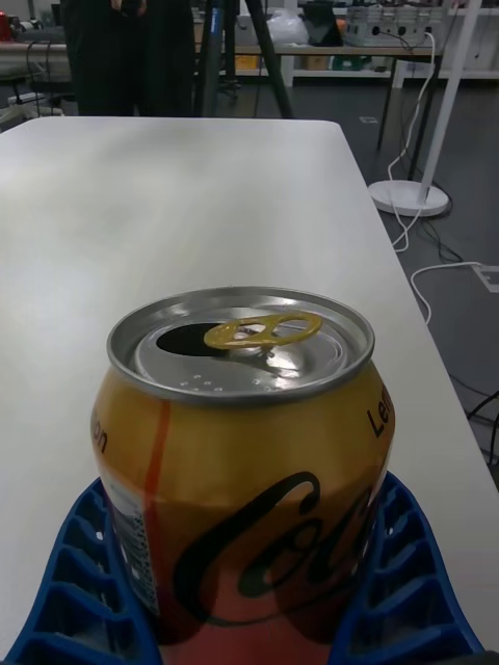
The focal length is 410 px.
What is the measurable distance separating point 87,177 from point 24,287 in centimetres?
26.8

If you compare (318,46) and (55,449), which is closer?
(55,449)

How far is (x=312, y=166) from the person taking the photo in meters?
0.575

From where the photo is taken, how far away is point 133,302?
320 millimetres

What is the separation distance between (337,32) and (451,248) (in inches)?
48.87

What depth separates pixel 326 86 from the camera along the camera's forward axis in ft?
16.709

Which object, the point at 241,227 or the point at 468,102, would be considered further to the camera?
the point at 468,102

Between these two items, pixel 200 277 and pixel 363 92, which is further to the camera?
pixel 363 92

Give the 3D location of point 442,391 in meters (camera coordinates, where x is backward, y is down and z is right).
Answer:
(-0.252, 0.035, 0.120)

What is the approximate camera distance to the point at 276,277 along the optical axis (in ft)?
1.153

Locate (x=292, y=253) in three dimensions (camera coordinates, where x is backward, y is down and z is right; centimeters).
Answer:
(-38.5, -7.7, 4.2)

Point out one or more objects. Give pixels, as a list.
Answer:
- can (241, 458)

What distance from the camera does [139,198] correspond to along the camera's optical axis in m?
0.481

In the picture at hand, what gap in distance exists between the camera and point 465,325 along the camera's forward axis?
153.7 cm

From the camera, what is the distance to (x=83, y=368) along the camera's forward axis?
263mm

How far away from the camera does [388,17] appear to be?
2021mm

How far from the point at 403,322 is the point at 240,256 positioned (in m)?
0.158

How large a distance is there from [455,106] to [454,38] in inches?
103.06
